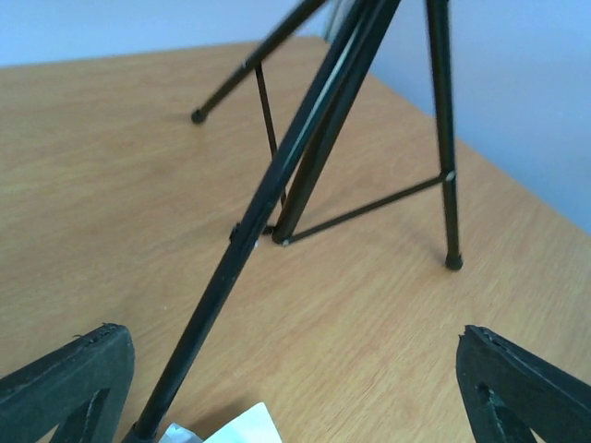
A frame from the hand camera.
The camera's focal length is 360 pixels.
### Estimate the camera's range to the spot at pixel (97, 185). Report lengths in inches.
Its depth is about 13.8 in.

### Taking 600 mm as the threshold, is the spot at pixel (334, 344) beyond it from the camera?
no

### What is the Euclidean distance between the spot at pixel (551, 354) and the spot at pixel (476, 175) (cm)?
Roughly 28.9 cm in a straight line.

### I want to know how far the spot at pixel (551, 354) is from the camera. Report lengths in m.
Somewhere near 0.376 m.

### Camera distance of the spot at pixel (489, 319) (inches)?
Roughly 15.1 in from the viewpoint.

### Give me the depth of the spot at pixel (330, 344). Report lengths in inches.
I'd estimate 12.3 in.

